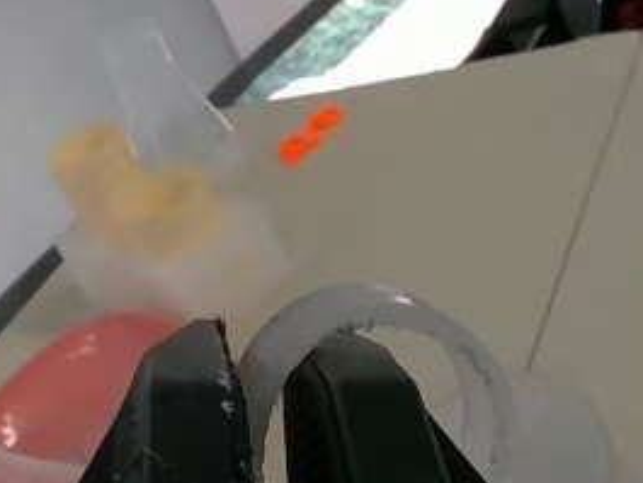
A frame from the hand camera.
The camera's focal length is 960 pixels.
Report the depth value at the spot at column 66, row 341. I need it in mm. 522 millimeters
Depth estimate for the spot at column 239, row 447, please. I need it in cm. 7.2 centimeters
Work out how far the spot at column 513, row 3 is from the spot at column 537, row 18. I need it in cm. 4.6 centimeters
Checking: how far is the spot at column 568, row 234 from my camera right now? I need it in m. 0.506 meters
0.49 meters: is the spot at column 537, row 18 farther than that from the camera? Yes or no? yes
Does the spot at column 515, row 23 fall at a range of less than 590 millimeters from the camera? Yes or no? no
